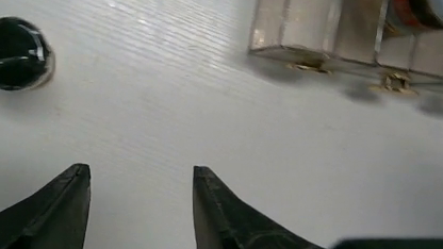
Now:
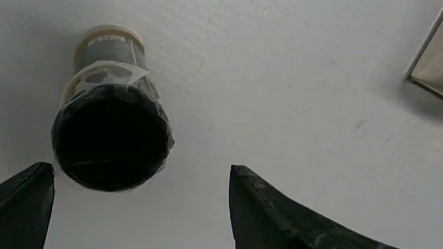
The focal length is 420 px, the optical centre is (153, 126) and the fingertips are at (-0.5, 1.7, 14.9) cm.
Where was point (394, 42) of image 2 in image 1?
[231, 27]
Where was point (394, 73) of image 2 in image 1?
[239, 50]
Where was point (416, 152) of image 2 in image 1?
[279, 109]
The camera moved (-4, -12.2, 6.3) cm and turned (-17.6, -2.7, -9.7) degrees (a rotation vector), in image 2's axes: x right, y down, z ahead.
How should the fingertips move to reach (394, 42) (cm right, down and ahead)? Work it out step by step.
Same point in image 1: (231, 27)
Lens distortion: small
With the camera's turn undone = (231, 27) rotated by (17.6, 2.7, 9.7) degrees = (293, -107)
Shift in y = -107 − 42 = -149 px
Pixels from centre = -107 − 126 = -233 px
Depth = (focal length × move down − pixels from centre × move ahead) / shift = (420 × (-12.2) − (-233) × 6.3) / (-149) = (-5124 − (-1467.9)) / (-149) = -3656.1 / (-149) = 24.5 cm
Right of the camera ≈ 14.2 cm
Down from the camera ≈ -5.0 cm
Offset = (right, down, depth) − fingertips = (14.2, -5.0, 24.5) − (-0.5, 1.7, 14.9) = (14.7, -6.7, 9.6) cm
Would the fingertips close on that exact spot? no
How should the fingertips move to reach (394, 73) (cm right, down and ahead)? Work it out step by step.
Same point in image 1: (239, 50)
Lens distortion: small
With the camera's turn undone = (239, 50) rotated by (17.6, 2.7, 9.7) degrees = (295, -77)
Shift in y = -77 − 73 = -150 px
Pixels from centre = -77 − 126 = -203 px
Depth = (focal length × move down − pixels from centre × move ahead) / shift = (420 × (-12.2) − (-203) × 6.3) / (-150) = (-5124 − (-1278.9)) / (-150) = -3845.1 / (-150) = 25.6 cm
Right of the camera ≈ 14.9 cm
Down from the camera ≈ -3.2 cm
Offset = (right, down, depth) − fingertips = (14.9, -3.2, 25.6) − (-0.5, 1.7, 14.9) = (15.4, -4.9, 10.7) cm
Would the fingertips close on that exact spot? no
